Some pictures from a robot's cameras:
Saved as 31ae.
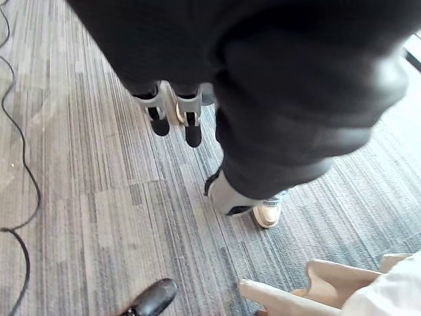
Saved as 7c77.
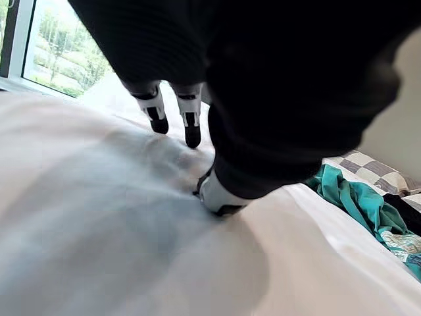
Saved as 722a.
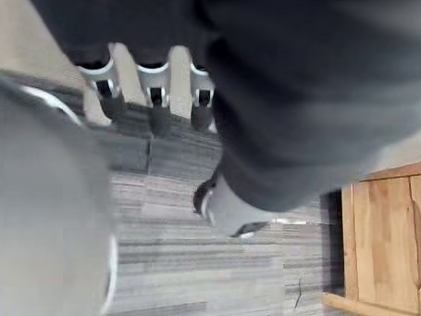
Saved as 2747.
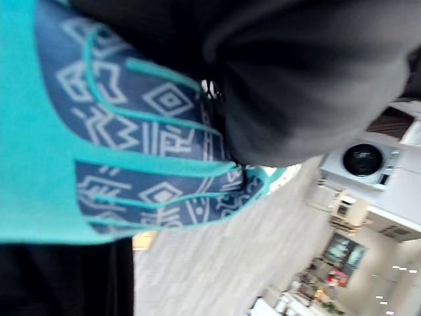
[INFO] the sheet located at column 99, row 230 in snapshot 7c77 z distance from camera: 99 millimetres.
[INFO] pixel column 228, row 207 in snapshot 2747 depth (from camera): 78 millimetres.
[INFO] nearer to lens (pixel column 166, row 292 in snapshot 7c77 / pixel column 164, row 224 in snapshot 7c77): Pixel column 166, row 292 in snapshot 7c77.
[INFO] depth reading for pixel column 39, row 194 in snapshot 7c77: 107 millimetres.
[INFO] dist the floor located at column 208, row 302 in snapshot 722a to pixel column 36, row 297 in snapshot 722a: 657 millimetres.
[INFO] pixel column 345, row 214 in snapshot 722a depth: 945 millimetres.
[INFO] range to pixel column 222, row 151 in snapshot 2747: 73 millimetres.
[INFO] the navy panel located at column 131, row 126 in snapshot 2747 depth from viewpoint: 57 millimetres.
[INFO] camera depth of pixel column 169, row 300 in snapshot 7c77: 86 millimetres.
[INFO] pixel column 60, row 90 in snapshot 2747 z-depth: 51 millimetres.
